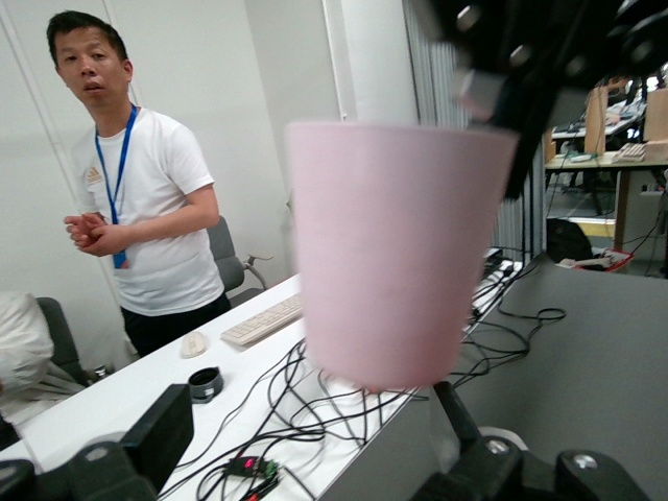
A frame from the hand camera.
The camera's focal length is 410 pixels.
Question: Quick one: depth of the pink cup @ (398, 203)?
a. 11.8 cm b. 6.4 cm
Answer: a

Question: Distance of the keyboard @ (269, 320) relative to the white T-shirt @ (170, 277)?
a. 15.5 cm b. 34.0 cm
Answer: b

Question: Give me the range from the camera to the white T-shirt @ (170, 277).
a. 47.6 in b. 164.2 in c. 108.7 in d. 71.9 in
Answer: a

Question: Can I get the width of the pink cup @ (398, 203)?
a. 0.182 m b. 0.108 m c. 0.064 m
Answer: c

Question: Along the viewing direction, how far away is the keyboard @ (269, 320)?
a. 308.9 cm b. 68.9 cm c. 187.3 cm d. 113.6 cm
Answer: d

